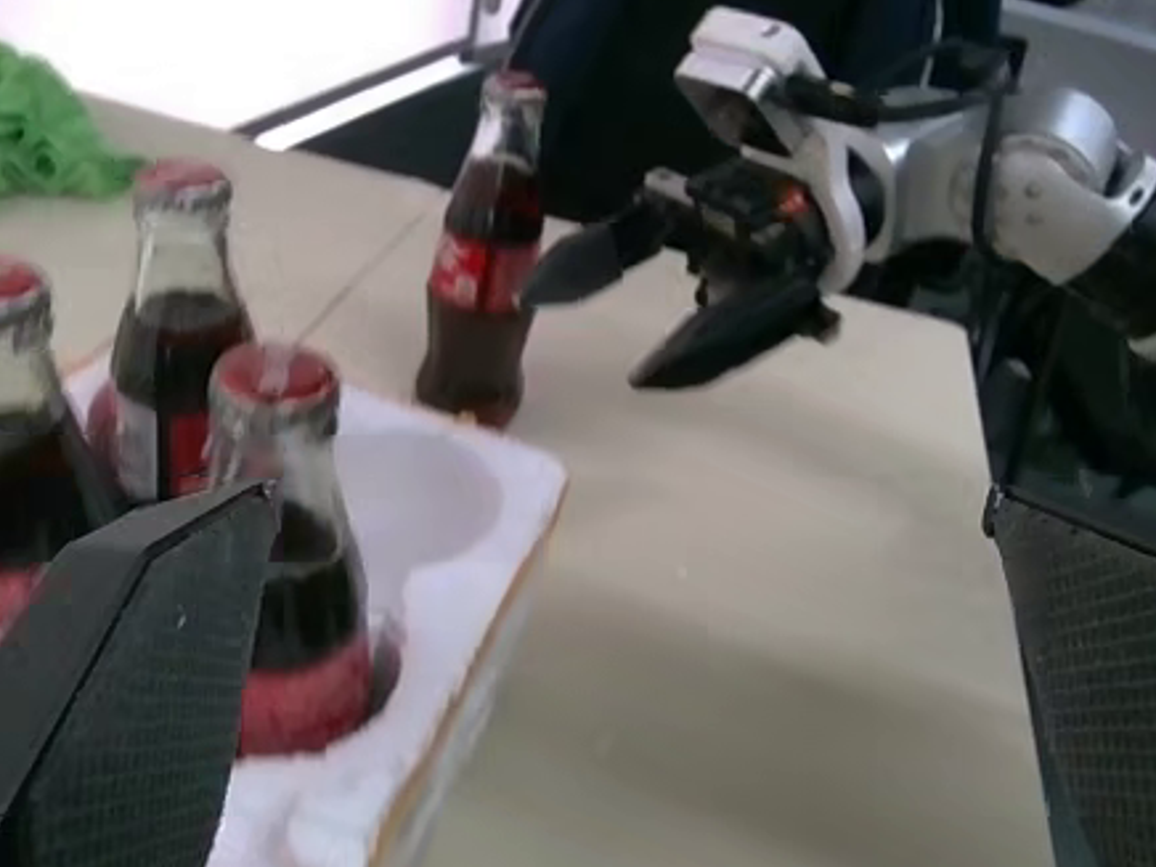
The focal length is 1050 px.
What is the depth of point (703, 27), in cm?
40.5
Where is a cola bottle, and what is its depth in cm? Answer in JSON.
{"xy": [277, 393], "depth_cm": 23.1}
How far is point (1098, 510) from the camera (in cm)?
9.1
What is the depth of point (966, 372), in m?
0.70
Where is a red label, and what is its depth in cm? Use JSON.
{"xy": [475, 277], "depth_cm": 49.6}
